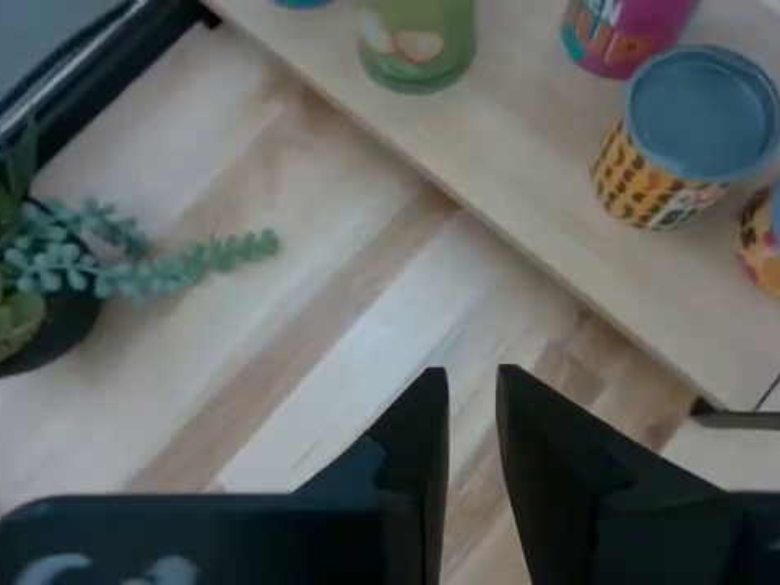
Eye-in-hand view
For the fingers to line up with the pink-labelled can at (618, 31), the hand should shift 0.082 m right.
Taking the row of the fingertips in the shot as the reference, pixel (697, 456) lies below it.
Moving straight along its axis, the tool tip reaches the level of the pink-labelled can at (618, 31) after 0.179 m.
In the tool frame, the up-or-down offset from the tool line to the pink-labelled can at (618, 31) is 0.089 m up.
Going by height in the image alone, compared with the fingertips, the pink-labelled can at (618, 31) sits higher.
